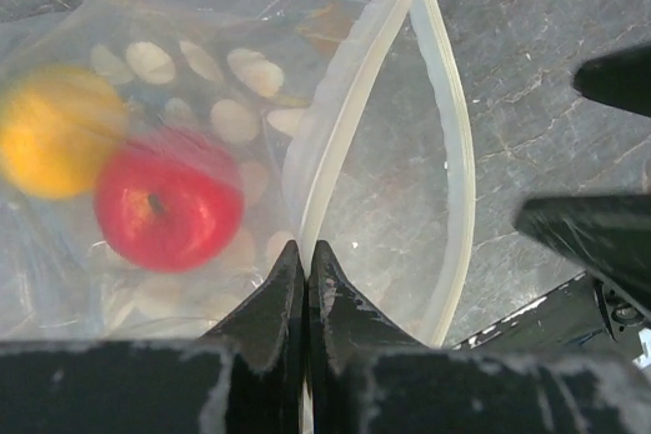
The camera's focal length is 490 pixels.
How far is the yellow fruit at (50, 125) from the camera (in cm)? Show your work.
Actual span ~ 8.4 cm
Edges: (14, 185), (84, 71)
Apparent span = sqrt((84 - 14)**2 + (185 - 71)**2) = 134 px
Distance from the camera = focal length * actual span / apparent span = 490 * 8.4 / 134 = 30.7 cm
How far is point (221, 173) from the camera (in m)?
0.343
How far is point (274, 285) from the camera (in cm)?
10.4
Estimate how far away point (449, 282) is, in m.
0.400
